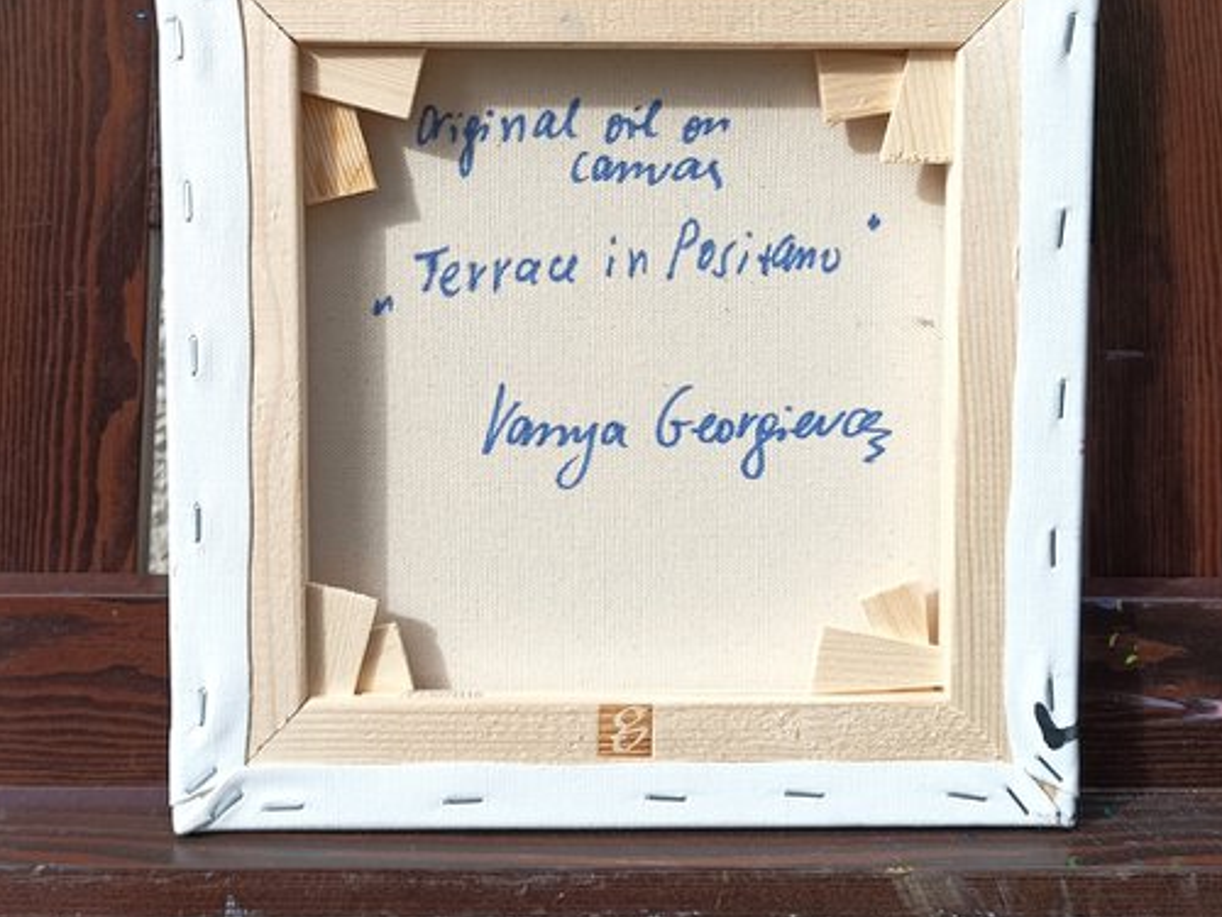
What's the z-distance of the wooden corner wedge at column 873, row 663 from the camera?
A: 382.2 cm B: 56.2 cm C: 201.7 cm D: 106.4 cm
B: 56.2 cm

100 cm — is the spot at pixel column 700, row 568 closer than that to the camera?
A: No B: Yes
B: Yes

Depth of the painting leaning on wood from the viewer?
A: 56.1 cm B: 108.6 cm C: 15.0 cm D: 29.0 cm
A: 56.1 cm

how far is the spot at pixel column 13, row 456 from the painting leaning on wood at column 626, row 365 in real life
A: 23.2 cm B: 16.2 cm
B: 16.2 cm

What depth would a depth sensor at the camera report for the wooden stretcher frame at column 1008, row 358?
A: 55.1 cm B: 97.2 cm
A: 55.1 cm

